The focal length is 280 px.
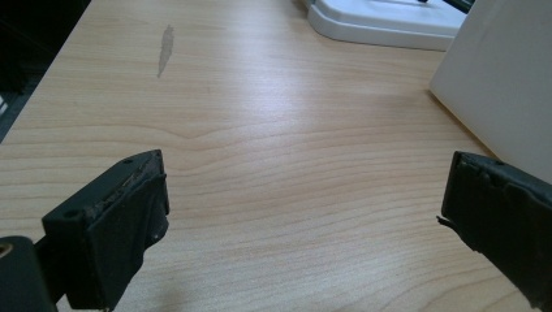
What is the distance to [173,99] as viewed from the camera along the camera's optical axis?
0.207m

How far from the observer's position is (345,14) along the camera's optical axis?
31.8cm

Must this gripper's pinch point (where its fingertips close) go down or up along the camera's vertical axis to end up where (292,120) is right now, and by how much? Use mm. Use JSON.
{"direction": "up", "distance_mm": 35}

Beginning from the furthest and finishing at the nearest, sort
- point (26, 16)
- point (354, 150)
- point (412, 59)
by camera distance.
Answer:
point (26, 16)
point (412, 59)
point (354, 150)

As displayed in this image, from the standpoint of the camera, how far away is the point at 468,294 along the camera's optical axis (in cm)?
14.0

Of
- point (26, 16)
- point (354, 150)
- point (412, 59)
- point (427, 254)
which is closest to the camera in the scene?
point (427, 254)

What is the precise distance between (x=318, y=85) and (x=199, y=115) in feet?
0.375

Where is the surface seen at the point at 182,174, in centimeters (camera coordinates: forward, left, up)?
(16.0, 5.3, -1.1)

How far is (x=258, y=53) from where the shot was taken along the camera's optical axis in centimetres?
27.8

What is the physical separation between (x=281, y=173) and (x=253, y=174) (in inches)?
0.71

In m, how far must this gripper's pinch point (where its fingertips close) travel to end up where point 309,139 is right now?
0.093

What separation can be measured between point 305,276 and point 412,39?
332 millimetres

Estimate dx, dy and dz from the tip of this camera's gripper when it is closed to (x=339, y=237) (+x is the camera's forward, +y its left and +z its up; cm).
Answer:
(3.8, -2.4, -3.6)

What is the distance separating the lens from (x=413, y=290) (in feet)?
0.448

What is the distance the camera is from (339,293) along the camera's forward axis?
5.08 inches

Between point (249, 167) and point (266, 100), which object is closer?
point (249, 167)

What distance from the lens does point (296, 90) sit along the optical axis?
0.800ft

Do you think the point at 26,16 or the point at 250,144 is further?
the point at 26,16

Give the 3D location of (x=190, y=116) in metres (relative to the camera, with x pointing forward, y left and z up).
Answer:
(0.197, 0.059, 0.028)

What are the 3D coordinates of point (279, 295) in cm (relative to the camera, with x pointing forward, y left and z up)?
(12.4, -0.1, -6.1)

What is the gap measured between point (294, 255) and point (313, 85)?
16.4cm

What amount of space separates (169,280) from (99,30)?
24.3cm

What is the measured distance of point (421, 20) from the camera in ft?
1.119

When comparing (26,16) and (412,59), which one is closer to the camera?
(412,59)

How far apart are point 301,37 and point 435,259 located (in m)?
0.263

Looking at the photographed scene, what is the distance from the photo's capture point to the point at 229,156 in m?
0.177

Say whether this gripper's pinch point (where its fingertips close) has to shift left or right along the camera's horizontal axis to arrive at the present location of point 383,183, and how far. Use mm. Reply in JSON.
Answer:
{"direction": "right", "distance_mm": 61}
